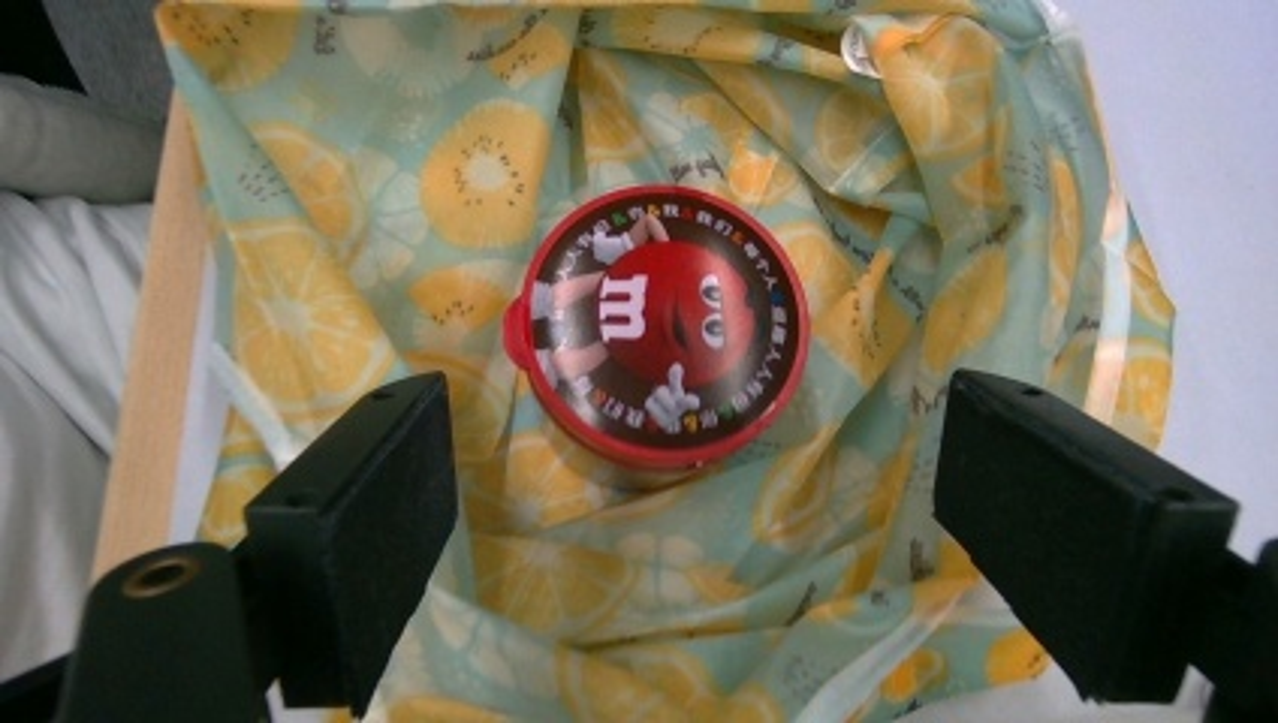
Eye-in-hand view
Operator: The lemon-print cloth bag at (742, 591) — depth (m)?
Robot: Close to 0.174 m.
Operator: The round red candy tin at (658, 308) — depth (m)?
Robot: Close to 0.141 m.
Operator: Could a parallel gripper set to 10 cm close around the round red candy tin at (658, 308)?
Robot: Yes.
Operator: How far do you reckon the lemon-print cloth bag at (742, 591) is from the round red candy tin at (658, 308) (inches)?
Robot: They're about 3.3 in apart.
